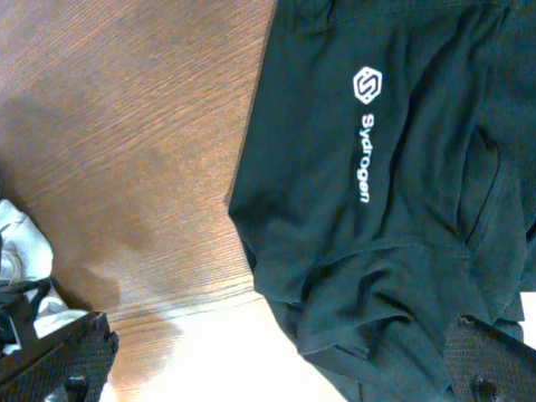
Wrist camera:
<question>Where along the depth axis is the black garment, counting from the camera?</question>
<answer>Roughly 238 mm</answer>
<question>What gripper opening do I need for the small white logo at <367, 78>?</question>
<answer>Roughly 22 mm</answer>
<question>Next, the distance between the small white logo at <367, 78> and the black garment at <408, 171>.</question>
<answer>Roughly 69 mm</answer>
